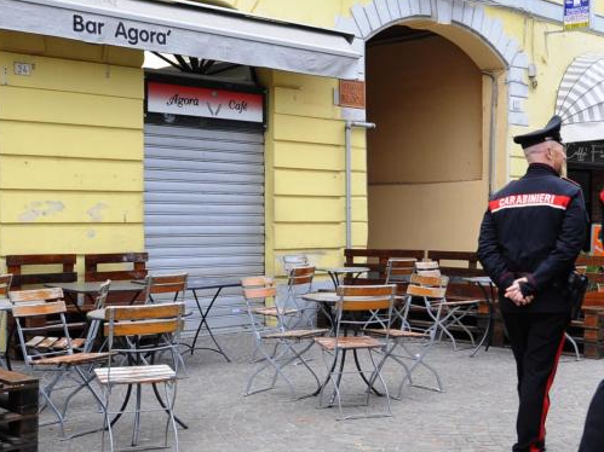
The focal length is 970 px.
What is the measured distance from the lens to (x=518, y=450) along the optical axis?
524cm

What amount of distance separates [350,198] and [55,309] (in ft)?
20.8

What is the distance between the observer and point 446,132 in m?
15.9

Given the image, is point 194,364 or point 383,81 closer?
point 194,364

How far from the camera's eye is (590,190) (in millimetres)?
18303

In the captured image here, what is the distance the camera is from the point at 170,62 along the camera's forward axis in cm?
1132

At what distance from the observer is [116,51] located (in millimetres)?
10459

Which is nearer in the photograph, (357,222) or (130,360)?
(130,360)

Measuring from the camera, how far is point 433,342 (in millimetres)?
10910

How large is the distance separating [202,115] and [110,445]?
6.47 m

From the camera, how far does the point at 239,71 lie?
12.0m

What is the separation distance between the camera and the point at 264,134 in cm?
1215

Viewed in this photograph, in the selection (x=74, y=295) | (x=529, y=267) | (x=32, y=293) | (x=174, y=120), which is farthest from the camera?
(x=174, y=120)

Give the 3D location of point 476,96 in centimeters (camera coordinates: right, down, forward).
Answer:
(281, -209, 1544)

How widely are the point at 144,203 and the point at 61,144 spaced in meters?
1.27

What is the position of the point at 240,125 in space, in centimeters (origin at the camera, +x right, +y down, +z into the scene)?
(-74, -124, 1193)

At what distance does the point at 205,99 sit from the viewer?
37.9ft

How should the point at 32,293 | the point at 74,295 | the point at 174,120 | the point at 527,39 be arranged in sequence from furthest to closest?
1. the point at 527,39
2. the point at 174,120
3. the point at 74,295
4. the point at 32,293

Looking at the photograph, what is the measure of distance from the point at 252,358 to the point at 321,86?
4.14 meters

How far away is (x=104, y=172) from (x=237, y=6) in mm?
2582

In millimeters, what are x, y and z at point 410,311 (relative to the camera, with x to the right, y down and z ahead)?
(1336, 1042, 11739)

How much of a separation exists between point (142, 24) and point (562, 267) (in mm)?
5823

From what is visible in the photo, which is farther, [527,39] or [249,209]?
[527,39]
